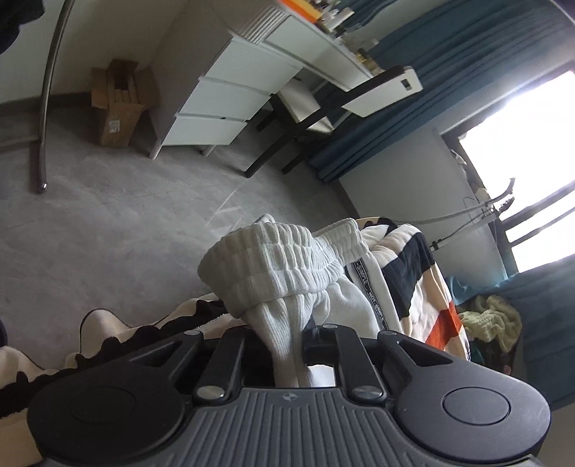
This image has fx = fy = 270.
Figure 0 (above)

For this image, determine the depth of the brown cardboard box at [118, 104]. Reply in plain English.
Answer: The depth is 770 millimetres.
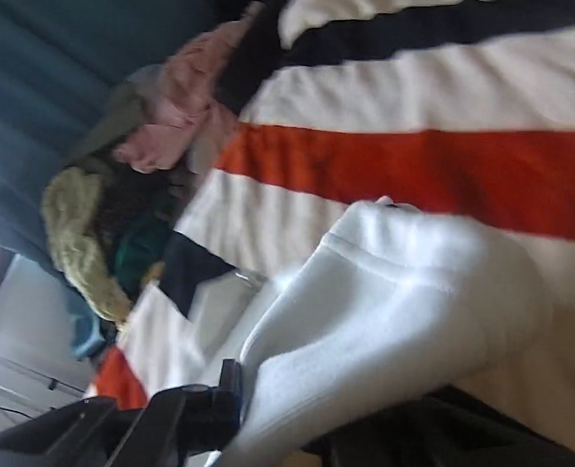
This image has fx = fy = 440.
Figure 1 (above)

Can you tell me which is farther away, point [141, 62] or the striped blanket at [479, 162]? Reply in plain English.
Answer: Point [141, 62] is deeper.
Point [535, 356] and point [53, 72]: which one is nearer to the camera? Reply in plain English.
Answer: Point [535, 356] sits closer.
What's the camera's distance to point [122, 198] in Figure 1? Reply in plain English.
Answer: I'd estimate 1310 millimetres.
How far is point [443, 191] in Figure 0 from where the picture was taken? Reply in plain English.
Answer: Point [443, 191] in Figure 0 sits about 1626 millimetres away.
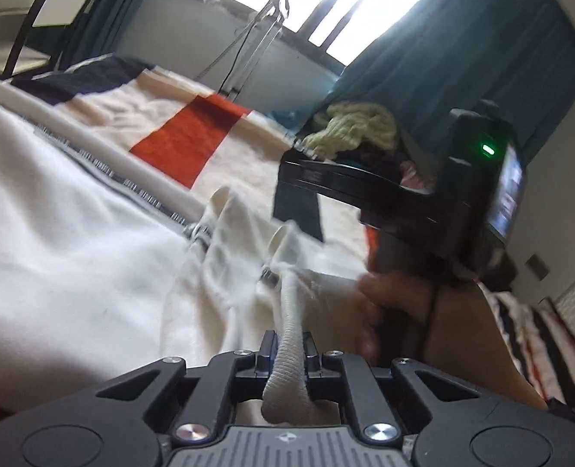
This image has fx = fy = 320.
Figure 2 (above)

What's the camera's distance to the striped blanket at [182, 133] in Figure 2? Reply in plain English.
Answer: It's roughly 467 millimetres from the lens.
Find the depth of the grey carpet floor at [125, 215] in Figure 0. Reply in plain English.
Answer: It's about 902 millimetres away.
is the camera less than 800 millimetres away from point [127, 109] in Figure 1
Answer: no
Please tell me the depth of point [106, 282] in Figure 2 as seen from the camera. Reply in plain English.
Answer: Somewhere near 164 millimetres.
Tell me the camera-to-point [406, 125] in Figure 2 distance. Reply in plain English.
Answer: The camera is 1772 millimetres from point [406, 125] in Figure 2.
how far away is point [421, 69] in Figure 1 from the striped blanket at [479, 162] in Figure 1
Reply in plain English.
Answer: They're about 161 millimetres apart.
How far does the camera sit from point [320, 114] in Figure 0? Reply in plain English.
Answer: Maybe 1145 millimetres.
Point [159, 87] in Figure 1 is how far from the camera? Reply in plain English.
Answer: 1406 millimetres, roughly.
